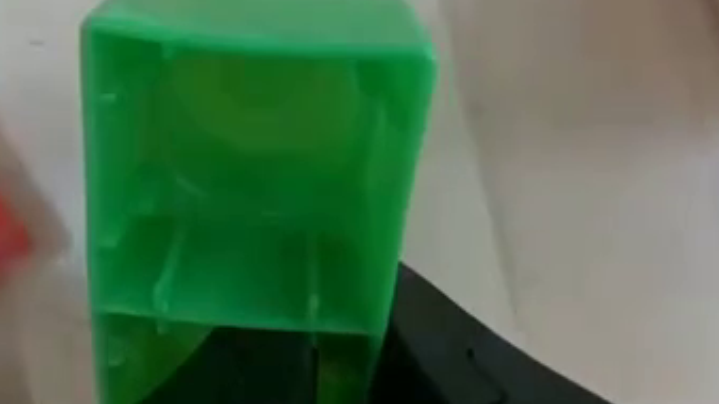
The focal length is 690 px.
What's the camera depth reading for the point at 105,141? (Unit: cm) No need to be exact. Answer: 7
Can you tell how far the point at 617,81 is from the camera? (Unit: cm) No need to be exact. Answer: 14
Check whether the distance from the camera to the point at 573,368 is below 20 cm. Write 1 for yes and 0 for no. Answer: 1
